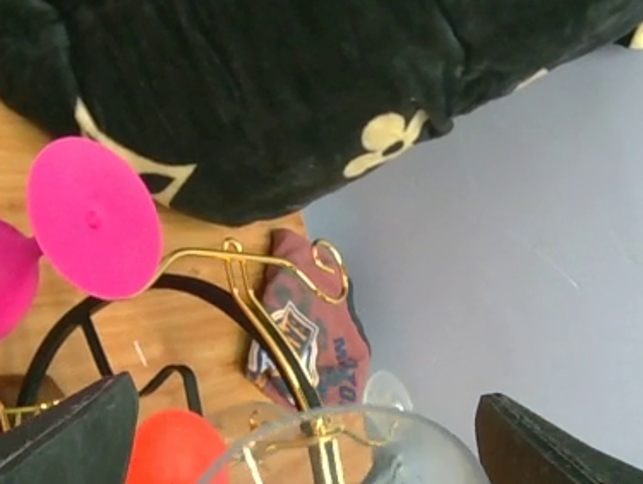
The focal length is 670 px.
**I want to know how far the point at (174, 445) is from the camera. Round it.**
11 inches

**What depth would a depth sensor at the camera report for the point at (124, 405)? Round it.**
5 inches

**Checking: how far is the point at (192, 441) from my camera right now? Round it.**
11 inches

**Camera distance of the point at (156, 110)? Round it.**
22 inches

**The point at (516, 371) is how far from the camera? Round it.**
36 inches

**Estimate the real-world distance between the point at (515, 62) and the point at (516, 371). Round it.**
18 inches

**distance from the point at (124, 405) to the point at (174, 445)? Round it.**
6 inches

